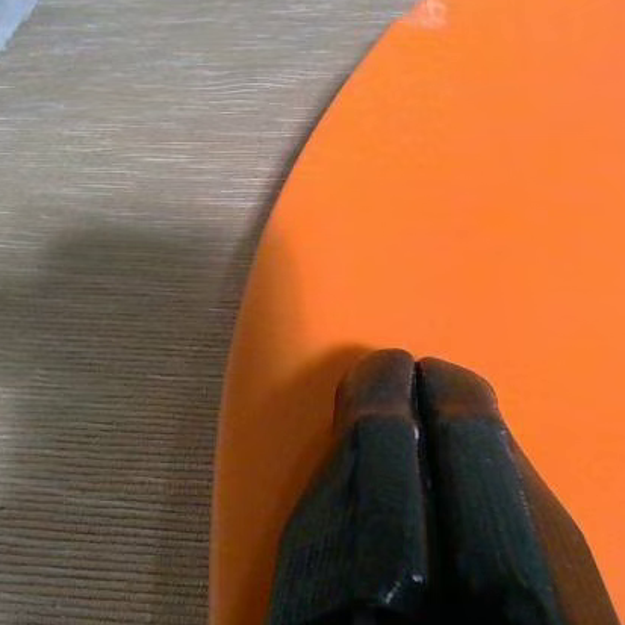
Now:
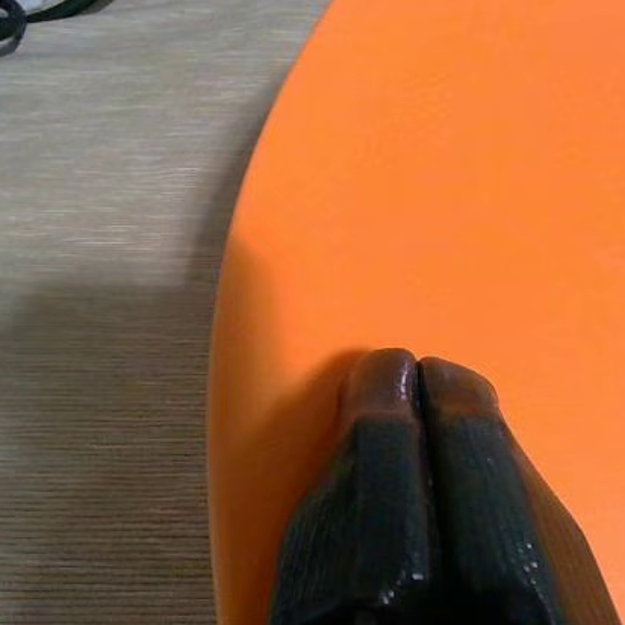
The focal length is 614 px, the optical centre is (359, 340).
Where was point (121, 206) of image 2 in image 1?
[182, 121]
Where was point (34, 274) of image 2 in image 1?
[87, 190]
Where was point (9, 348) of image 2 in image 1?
[59, 267]
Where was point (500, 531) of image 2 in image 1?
on the gripper
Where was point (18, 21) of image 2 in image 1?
out of view
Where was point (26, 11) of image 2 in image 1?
out of view
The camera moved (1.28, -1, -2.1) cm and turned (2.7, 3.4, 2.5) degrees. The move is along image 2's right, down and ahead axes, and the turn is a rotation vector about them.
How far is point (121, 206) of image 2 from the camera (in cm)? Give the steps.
Match in image 1: (182, 121)
Lens distortion: small
With the camera's turn undone = (182, 121) rotated by (-2.7, -3.4, -2.5) degrees = (136, 158)
Shift in y = 158 − 206 = -48 px
Pixels from centre = 158 − 340 = -182 px
Depth = (focal length × move down − pixels from centre × move ahead) / shift = (614 × (-1) − (-182) × (-2.1)) / (-48) = (-614 − 382.2) / (-48) = -996.2 / (-48) = 20.8 cm
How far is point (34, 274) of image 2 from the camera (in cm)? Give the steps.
Match in image 1: (87, 190)
Lens distortion: small
With the camera's turn undone = (87, 190) rotated by (-2.7, -3.4, -2.5) degrees = (39, 229)
Shift in y = 229 − 274 = -45 px
Pixels from centre = 229 − 340 = -111 px
Depth = (focal length × move down − pixels from centre × move ahead) / shift = (614 × (-1) − (-111) × (-2.1)) / (-45) = (-614 − 233.1) / (-45) = -847.1 / (-45) = 18.8 cm
